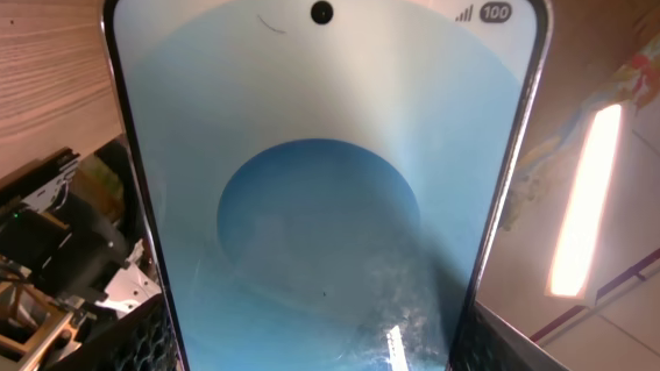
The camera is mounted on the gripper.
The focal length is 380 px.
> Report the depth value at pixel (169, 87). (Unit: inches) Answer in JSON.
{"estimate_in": 2.5}
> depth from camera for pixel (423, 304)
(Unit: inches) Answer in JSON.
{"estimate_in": 3.3}
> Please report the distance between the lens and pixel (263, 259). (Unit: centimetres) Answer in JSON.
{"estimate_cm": 8.0}
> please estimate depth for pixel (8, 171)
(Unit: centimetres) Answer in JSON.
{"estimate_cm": 43.8}
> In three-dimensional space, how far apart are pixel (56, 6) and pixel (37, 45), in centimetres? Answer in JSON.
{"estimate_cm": 4.3}
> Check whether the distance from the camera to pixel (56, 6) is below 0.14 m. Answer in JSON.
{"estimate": false}
